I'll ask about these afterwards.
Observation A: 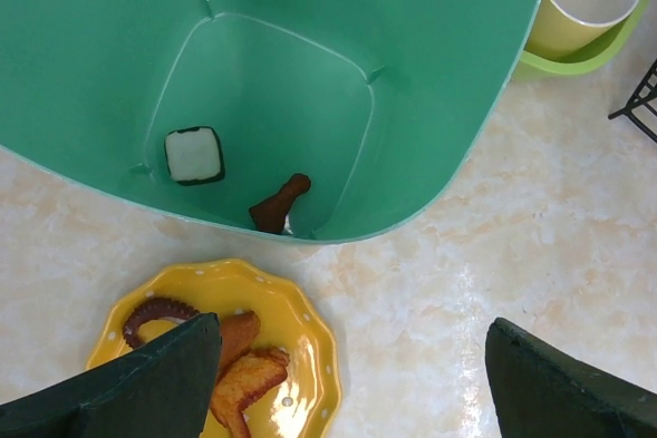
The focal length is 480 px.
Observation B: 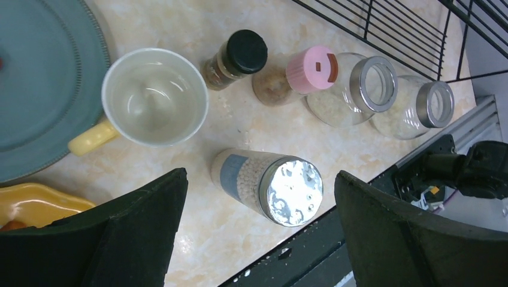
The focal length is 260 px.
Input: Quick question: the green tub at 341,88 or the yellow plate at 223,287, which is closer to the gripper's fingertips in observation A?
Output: yellow plate
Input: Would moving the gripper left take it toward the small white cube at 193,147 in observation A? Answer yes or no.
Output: Yes
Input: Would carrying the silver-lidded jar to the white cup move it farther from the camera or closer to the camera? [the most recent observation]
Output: farther
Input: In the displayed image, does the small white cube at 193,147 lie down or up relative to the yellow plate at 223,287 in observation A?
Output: up
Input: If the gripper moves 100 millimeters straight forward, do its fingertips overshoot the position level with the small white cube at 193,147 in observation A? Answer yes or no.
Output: No
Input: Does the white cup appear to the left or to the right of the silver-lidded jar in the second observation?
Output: left
